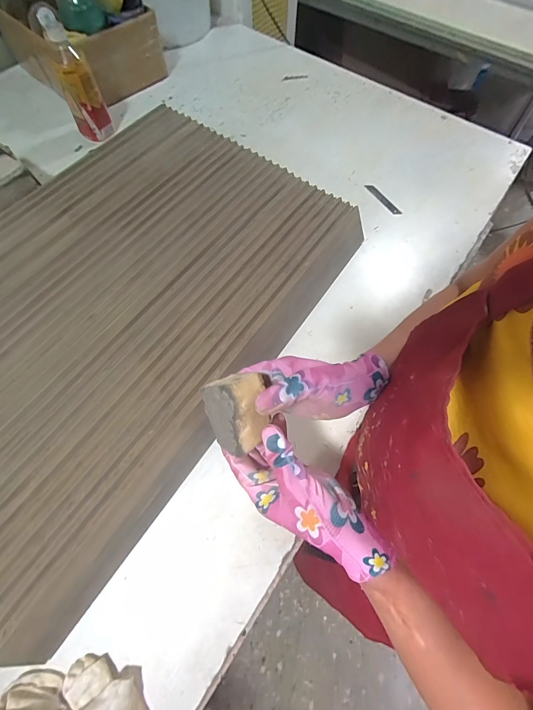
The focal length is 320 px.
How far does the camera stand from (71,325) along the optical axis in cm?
46.3

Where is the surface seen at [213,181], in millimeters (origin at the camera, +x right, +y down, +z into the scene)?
(-99, -324, 597)

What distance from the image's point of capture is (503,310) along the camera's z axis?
200mm

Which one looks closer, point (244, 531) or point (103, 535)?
point (103, 535)

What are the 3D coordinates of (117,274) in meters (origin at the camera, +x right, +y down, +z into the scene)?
(-0.232, -0.125, 0.501)

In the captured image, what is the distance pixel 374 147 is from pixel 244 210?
44.8 centimetres

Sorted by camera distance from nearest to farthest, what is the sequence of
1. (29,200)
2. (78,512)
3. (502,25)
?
(78,512)
(29,200)
(502,25)

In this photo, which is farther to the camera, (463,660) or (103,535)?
(103,535)

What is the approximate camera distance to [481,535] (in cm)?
16.4

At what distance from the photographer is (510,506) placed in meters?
0.169

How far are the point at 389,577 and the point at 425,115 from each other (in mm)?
1019

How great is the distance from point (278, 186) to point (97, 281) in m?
0.361

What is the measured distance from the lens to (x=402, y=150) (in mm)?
767

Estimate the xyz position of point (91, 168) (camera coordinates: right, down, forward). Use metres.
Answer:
(-0.331, -0.353, 0.606)

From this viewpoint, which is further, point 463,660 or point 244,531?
point 244,531

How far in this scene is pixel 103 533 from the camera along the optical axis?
14.65 inches

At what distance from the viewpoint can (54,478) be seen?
1.250 feet

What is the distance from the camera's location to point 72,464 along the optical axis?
388mm

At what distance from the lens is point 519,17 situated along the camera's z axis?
1.124 meters

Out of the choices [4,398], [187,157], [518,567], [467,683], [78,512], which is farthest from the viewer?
[187,157]

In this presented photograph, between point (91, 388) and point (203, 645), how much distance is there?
0.339 meters

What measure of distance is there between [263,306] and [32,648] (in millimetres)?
482

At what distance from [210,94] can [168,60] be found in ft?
0.749
